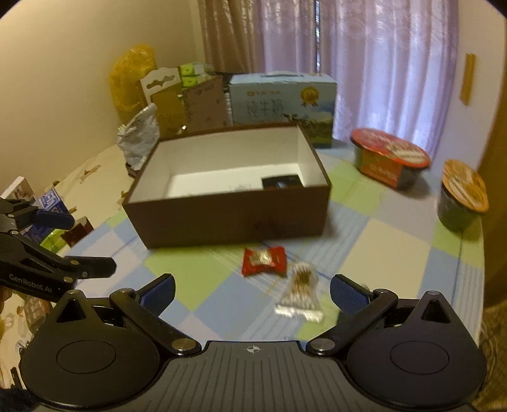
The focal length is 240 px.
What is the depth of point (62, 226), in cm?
21.0
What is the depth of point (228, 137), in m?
0.53
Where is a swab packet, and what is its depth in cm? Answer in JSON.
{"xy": [299, 293], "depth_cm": 32.5}
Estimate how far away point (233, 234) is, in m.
0.41
